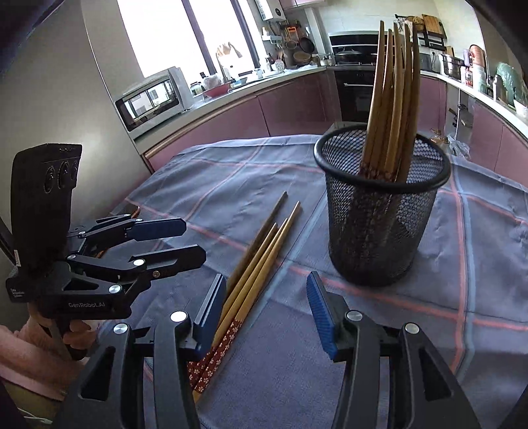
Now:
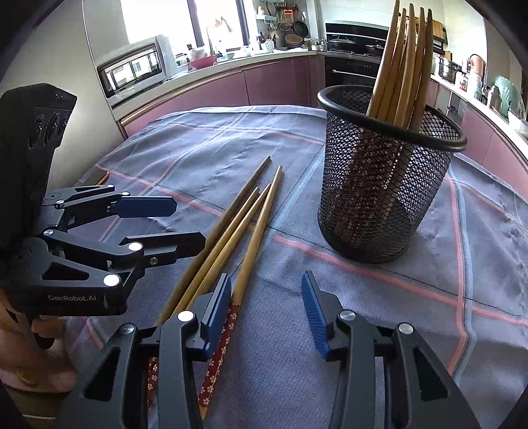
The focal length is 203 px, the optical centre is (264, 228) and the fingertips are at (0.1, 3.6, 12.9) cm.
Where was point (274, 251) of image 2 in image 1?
[290, 280]
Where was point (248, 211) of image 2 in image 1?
[269, 245]
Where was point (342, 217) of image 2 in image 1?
[347, 248]
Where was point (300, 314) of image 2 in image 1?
[312, 332]
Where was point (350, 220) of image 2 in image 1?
[354, 250]
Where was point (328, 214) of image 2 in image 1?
[336, 245]
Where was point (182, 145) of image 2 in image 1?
[206, 182]
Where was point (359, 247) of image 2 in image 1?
[364, 271]
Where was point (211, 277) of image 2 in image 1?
[238, 304]
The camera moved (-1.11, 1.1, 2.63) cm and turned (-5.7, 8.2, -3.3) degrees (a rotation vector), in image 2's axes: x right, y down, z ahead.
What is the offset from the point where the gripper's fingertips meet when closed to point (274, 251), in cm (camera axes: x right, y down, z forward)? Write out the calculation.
In image 1: (290, 280)
Lens distortion: too large to triangulate
Depth: about 14.3 cm
Right of the camera = (x - centre x) * depth / focal length = (274 - 264) * 14.3 / 203 = 0.7 cm
Down from the camera = (y - centre y) * depth / focal length = (251 - 228) * 14.3 / 203 = 1.6 cm
From the fingertips = (right, down, depth) - fingertips = (0.7, 1.6, 14.3) - (0.1, 3.6, 12.9) = (0.6, -2.0, 1.4) cm
Between the fingers? no
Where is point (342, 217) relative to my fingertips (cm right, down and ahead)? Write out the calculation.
In image 1: (347, 248)
Lens distortion: small
Without the rotation = (347, 248) rotated by (5.7, -8.2, 3.3) degrees = (314, 231)
Parallax in x = 314 - 342 = -28 px
Pixels from centre = 314 - 264 = 50 px
Depth = (focal length * move right - pixels from centre * move ahead) / parallax = (203 * (-1.11) - 50 * 2.63) / (-28) = (-225.33 - 131.5) / (-28) = -356.83 / (-28) = 12.7 cm
Right of the camera: about 5.2 cm
Down from the camera: about -0.7 cm
From the fingertips = (right, down, depth) - fingertips = (5.2, -0.7, 12.7) - (0.1, 3.6, 12.9) = (5.1, -4.3, -0.2) cm
Between the fingers? no
